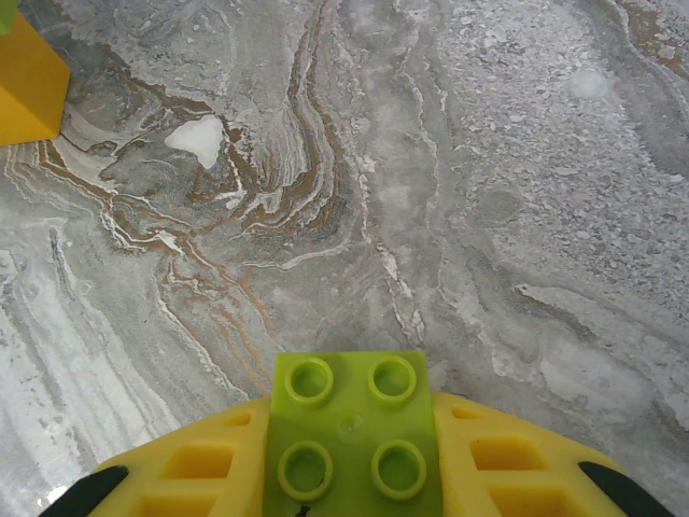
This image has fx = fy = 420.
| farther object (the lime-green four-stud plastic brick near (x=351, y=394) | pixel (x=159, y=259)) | pixel (x=159, y=259) |
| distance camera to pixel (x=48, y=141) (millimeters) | 145 |
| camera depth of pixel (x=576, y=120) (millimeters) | 128 |
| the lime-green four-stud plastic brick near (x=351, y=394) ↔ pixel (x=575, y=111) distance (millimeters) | 112 |
